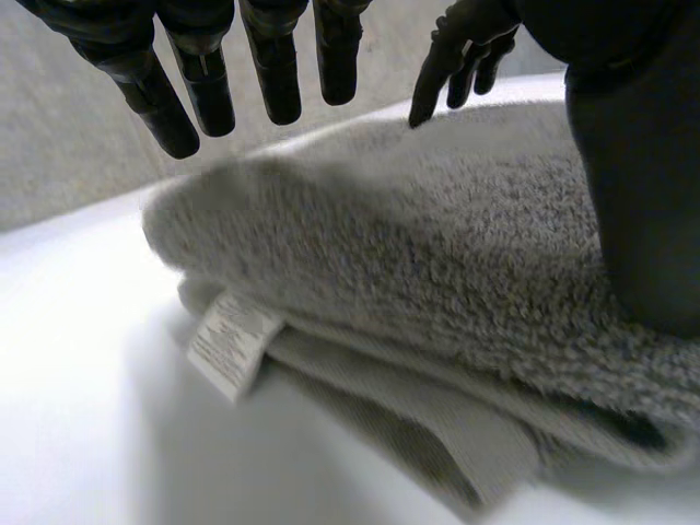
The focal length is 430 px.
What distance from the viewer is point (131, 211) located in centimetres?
52.0

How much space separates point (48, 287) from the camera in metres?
0.374

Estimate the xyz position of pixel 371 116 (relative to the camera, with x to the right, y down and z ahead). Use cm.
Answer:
(3.5, -26.0, 74.4)

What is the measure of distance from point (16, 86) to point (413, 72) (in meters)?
0.627

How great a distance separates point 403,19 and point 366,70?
0.405 ft

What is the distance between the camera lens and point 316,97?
2.351 feet

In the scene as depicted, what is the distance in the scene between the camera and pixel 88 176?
559 millimetres

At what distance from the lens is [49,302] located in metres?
0.349

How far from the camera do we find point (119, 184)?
58.1cm

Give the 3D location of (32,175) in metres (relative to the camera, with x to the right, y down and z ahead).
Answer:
(-0.394, -0.112, 0.525)

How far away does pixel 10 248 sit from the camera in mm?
467

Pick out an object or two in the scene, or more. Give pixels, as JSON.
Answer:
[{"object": "towel", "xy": [438, 273]}, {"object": "white label", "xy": [229, 346]}]

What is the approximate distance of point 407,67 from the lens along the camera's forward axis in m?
0.808

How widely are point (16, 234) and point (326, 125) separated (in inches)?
18.61
